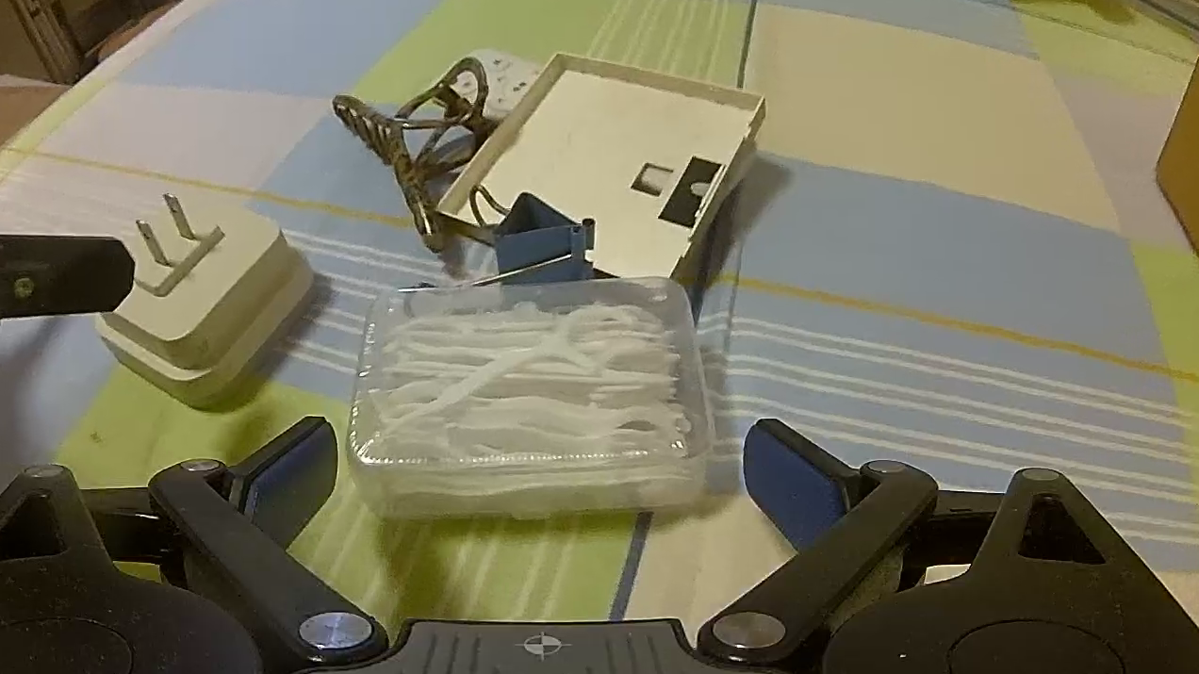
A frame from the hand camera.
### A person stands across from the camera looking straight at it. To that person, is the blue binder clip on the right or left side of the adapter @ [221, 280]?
left

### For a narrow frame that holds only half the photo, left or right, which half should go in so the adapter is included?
left

